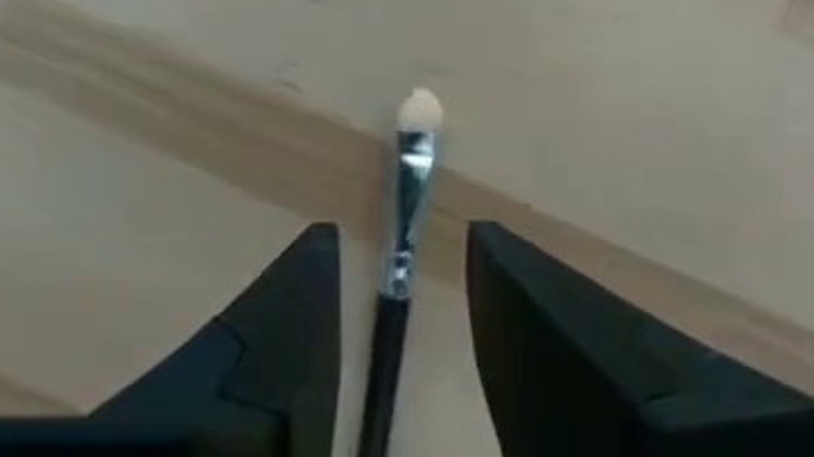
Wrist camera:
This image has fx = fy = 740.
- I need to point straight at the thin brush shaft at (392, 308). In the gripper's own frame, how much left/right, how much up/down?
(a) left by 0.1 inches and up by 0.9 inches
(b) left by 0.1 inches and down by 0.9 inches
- (b) left by 0.1 inches and down by 0.9 inches
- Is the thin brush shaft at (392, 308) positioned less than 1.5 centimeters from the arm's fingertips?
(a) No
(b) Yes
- (a) No
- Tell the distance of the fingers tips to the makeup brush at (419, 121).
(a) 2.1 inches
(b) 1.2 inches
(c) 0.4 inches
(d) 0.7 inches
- (b) 1.2 inches
